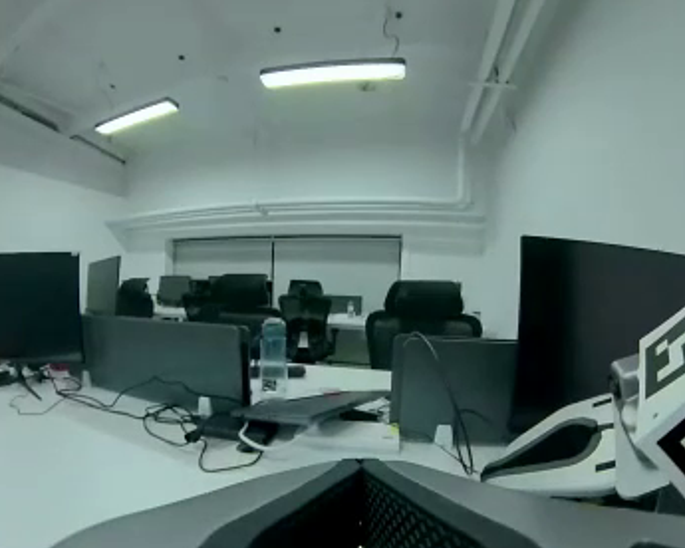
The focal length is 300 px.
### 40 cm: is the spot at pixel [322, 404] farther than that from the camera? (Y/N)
Y

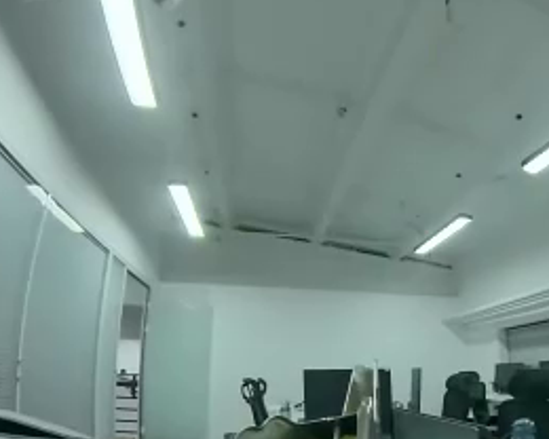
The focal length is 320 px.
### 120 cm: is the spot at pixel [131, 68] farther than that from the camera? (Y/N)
Y

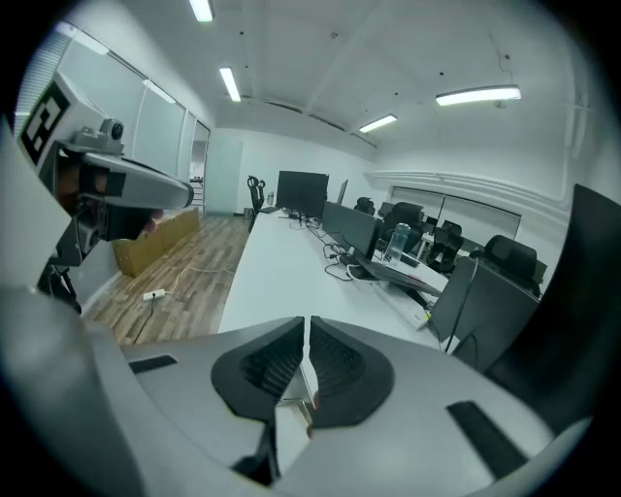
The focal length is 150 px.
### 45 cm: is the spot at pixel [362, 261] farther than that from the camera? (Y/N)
Y

